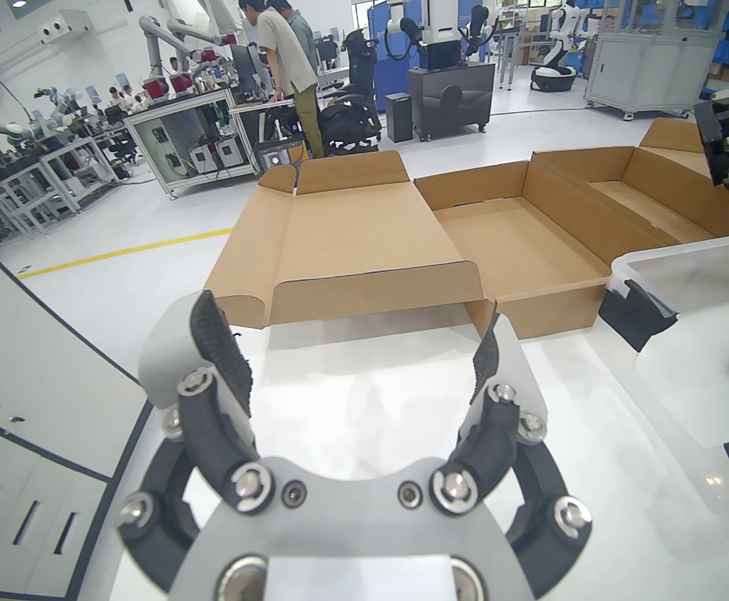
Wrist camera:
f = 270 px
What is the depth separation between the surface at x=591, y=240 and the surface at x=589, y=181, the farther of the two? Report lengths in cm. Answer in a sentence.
Along the viewing axis, the surface at x=589, y=181 lies beyond the surface at x=591, y=240 by 15.6 centimeters.

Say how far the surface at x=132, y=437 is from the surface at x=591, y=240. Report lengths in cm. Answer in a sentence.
A string stretched from the surface at x=132, y=437 to the surface at x=591, y=240 would measure 156.3 centimeters.

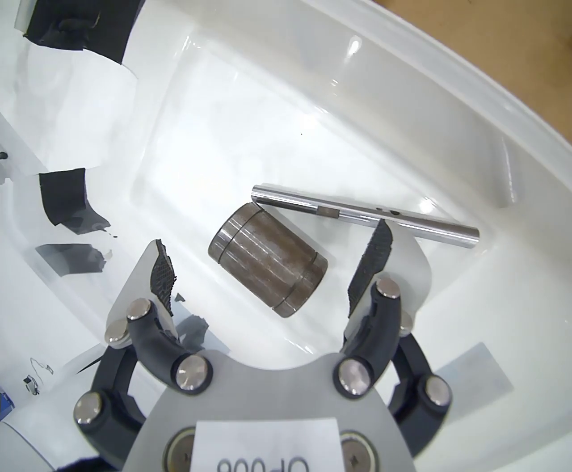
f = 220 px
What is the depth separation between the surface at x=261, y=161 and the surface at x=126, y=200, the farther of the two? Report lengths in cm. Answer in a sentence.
Along the viewing axis, the surface at x=126, y=200 lies beyond the surface at x=261, y=161 by 5.1 centimeters.

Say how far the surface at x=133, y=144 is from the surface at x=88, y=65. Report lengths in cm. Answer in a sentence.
A string stretched from the surface at x=133, y=144 to the surface at x=88, y=65 would measure 9.5 centimeters.

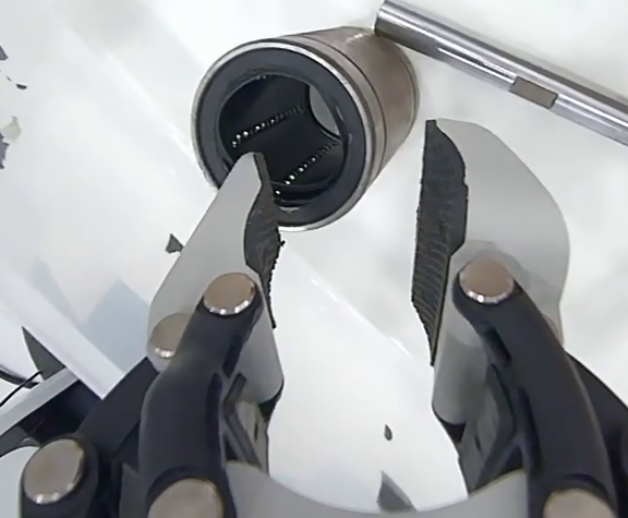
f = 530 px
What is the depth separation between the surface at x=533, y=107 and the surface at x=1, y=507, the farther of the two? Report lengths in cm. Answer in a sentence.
Along the viewing axis, the surface at x=1, y=507 lies beyond the surface at x=533, y=107 by 26.8 centimeters.

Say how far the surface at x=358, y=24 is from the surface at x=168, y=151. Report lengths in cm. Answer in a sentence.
A string stretched from the surface at x=358, y=24 to the surface at x=168, y=151 would measure 10.3 centimeters.

